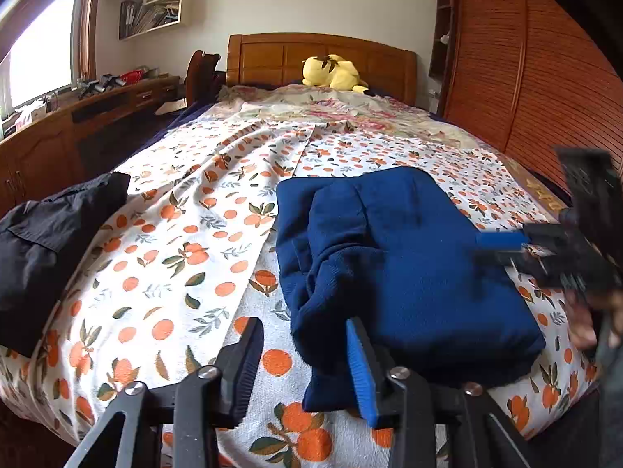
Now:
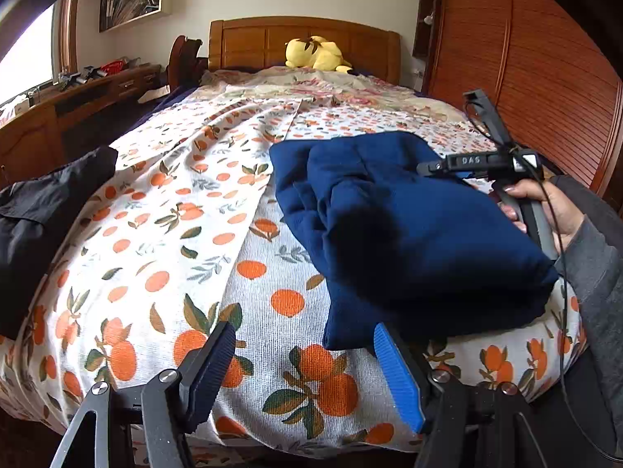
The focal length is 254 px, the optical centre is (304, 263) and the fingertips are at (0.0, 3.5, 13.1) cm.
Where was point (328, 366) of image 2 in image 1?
[307, 421]
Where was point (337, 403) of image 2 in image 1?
[313, 451]
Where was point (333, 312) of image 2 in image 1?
[312, 381]
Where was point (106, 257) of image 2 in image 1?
[116, 294]
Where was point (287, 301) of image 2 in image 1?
[276, 361]
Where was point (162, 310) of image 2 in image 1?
[167, 359]
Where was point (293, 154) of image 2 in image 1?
[298, 197]
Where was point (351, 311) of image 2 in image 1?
[330, 380]
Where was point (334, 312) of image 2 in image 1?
[313, 381]
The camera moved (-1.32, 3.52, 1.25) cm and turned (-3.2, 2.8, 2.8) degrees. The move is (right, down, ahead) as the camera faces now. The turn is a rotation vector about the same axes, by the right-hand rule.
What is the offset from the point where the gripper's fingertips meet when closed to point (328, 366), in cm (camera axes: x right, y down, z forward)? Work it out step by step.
In image 1: (307, 421)
Lens distortion: too large to triangulate
Depth by eye ≈ 13.1 cm
Right of the camera ≈ 1.3 cm
Down from the camera ≈ 5.7 cm
From the fingertips = (right, down, depth) − fingertips = (1.3, 5.7, 13.1) − (0.0, 3.5, 13.1) = (1.3, 2.2, 0.0) cm
If I closed now, would that point be between the fingertips? no
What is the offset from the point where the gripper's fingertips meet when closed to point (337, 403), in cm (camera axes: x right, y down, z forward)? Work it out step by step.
In image 1: (313, 451)
Lens distortion: large, but it has little effect on this depth
Corrected for the turn = (313, 451) rotated by (3.2, -2.8, -2.8) degrees = (309, 429)
Disparity in x = 309 − 337 = -28 px
Pixels from centre = 309 − 304 = 5 px
Depth = (focal length × move right − pixels from centre × move ahead) ÷ disparity = (254 × (-1.32) − 5 × 1.25) ÷ (-28) = (-335.28 − 6.25) ÷ (-28) = -341.53 ÷ (-28) = 12.2 cm
Right of the camera ≈ 1.8 cm
Down from the camera ≈ 7.6 cm
From the fingertips = (right, down, depth) − fingertips = (1.8, 7.6, 12.2) − (0.0, 3.5, 13.1) = (1.8, 4.1, -0.9) cm
If I closed now, would that point be between the fingertips? no
